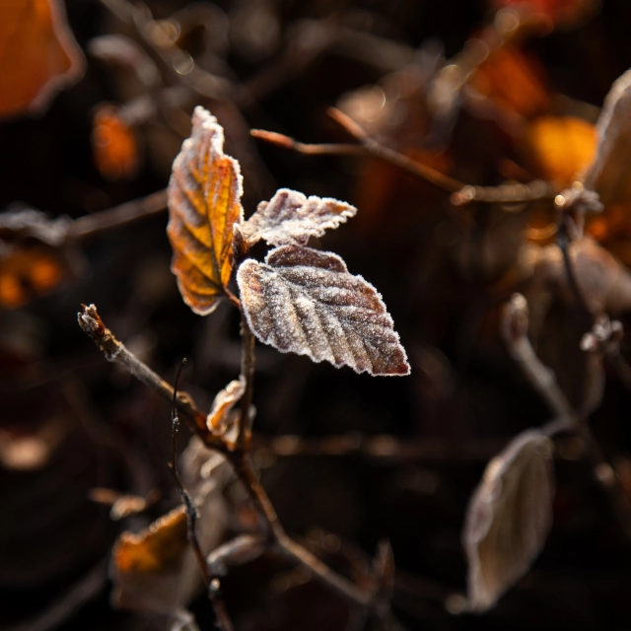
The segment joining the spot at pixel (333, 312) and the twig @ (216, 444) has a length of 4.6 centimeters.
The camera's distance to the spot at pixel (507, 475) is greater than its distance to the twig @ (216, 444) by 4.1 centimeters.
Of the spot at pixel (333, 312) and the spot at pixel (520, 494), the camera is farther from the spot at pixel (520, 494).
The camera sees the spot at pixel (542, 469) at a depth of 28.6 centimeters.
